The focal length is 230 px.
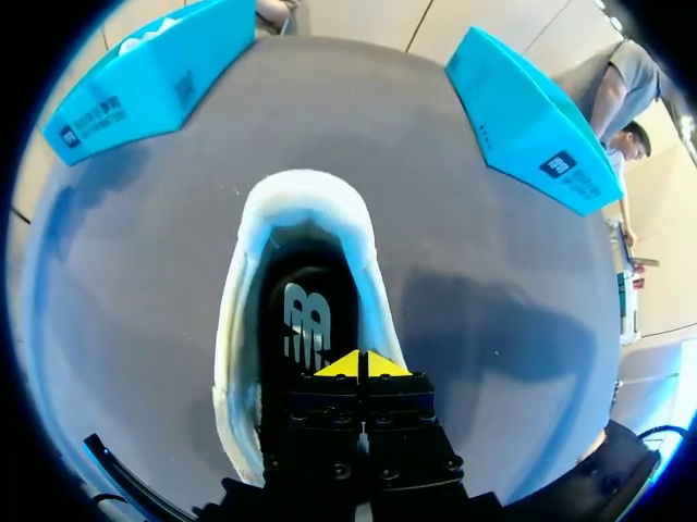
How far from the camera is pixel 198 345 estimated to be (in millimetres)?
141

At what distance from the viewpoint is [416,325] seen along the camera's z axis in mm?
188

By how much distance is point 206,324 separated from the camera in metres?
0.15

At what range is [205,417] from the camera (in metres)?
0.13

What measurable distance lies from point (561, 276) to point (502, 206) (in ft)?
0.54

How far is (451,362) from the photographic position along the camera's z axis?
0.19 metres

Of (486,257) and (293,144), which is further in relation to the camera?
(486,257)

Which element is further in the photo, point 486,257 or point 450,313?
point 486,257

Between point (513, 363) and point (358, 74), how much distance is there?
17.62 inches

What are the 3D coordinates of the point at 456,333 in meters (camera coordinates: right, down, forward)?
(0.087, 0.062, 0.196)

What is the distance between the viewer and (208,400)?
0.429 feet

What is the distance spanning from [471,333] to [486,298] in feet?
0.14

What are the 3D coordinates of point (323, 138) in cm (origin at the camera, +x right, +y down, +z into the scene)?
(-4.1, -13.5, 21.0)

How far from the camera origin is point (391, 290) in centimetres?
19.0

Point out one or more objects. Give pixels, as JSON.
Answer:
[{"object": "insole", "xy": [304, 326]}]

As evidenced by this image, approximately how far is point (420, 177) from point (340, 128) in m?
0.10

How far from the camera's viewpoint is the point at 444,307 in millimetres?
199

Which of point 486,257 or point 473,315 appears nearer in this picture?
point 473,315
